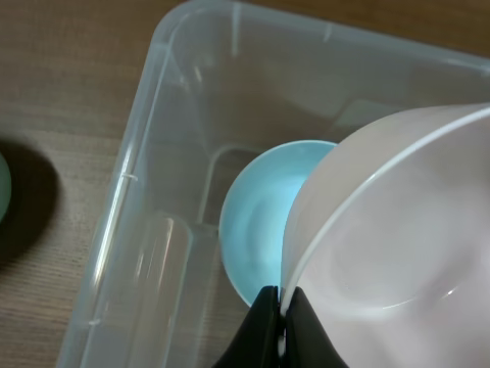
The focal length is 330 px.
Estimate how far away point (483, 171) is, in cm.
12.4
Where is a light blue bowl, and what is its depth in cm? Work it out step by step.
Location: (267, 184)
Opposite edges: (234, 286), (292, 142)
Size in pixels = √((292 - 234)² + (286 - 142)²) = 155 px
Physical size ≈ 9.7 cm
Depth = focal length · physical size / size in pixels = 330 · 9.7 / 155 = 20.7 cm
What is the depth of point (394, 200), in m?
0.12
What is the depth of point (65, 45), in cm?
27.8
